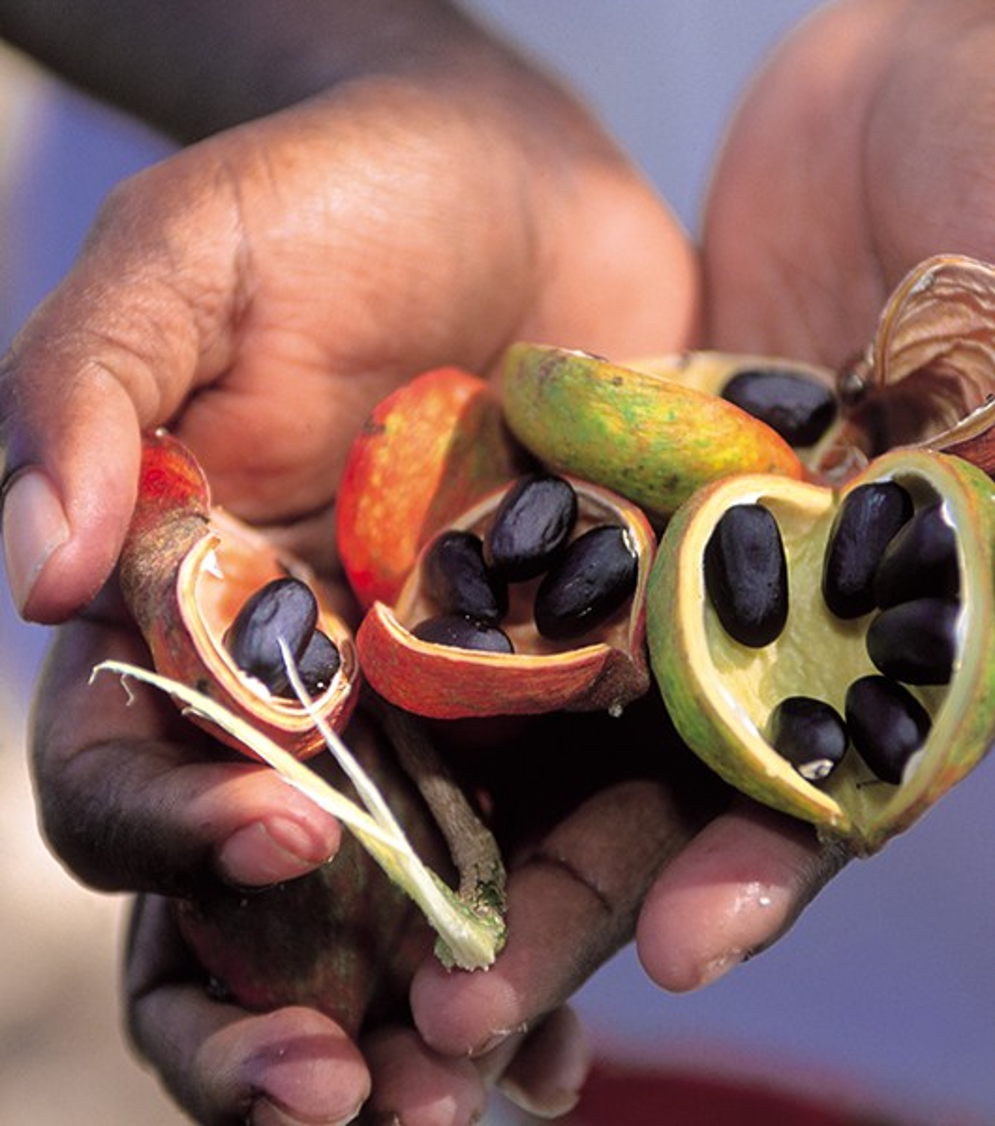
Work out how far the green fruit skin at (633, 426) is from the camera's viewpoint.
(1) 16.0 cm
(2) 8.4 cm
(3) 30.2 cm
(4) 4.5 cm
3
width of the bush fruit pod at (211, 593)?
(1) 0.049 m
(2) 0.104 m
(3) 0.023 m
3
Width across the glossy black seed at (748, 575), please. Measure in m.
0.011 m
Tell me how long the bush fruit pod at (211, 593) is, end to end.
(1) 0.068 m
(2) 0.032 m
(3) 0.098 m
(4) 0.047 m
4
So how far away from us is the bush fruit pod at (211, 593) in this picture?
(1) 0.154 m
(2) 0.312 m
2
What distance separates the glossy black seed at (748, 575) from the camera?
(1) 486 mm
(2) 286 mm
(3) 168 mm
2
